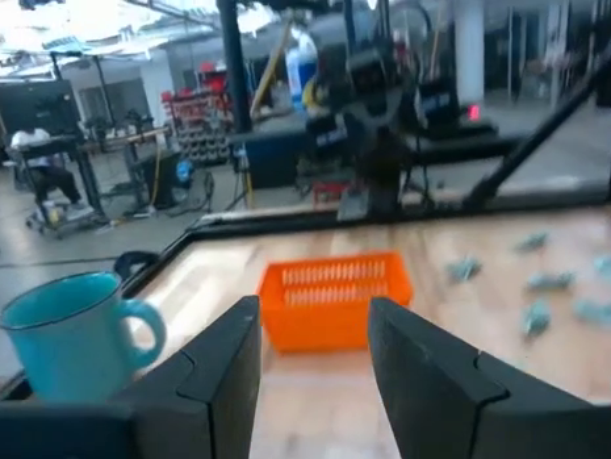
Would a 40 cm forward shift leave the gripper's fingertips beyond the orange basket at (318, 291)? yep
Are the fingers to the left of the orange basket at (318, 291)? yep
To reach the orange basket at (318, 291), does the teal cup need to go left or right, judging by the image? right
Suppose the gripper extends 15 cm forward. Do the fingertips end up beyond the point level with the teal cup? nope
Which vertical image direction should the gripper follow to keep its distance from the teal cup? up
